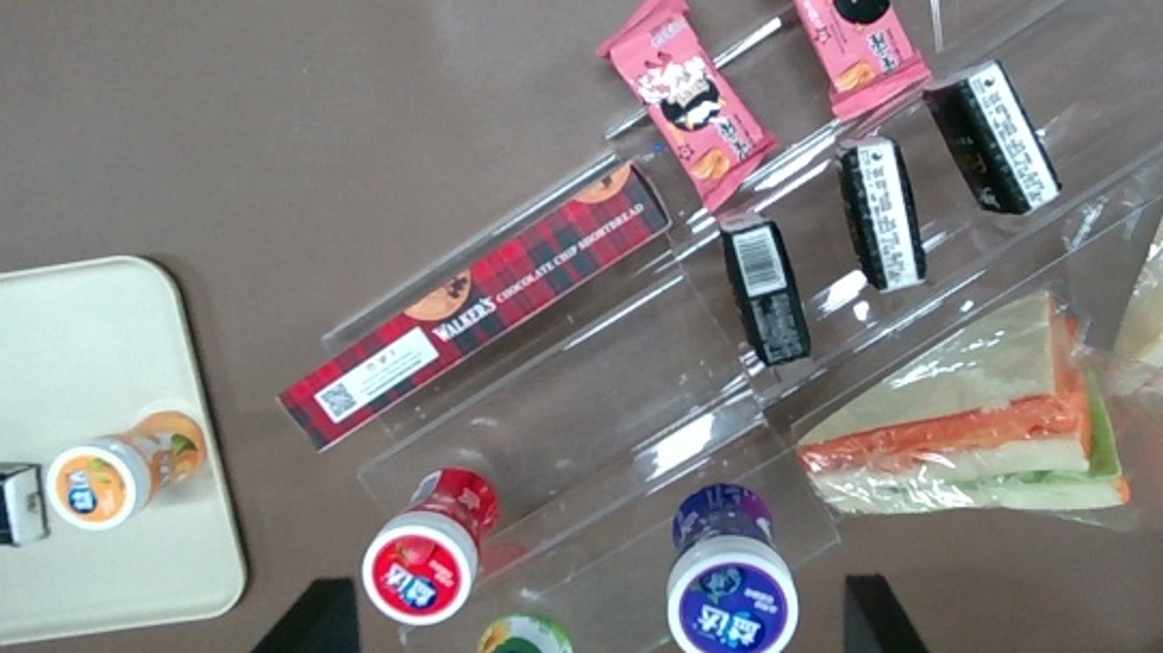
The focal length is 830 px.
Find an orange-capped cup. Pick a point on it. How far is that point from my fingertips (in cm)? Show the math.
Where the fingertips would meet: pixel (608, 584), depth ≈ 15.5 cm
Orange-capped cup: pixel (104, 480), depth ≈ 50.0 cm
Ahead = object depth - fingertip depth = 50.0 - 15.5 = 34.5 cm
Right of the fingertips ≈ -32.9 cm
Down from the fingertips ≈ 5.7 cm
Distance = sqrt(ahead^2 + right^2 + down^2) = sqrt(34.5^2 + (-32.9)^2 + 5.7^2) = 48.0 cm
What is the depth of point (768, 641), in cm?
34.8
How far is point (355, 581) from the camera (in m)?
0.60
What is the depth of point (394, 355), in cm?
45.9
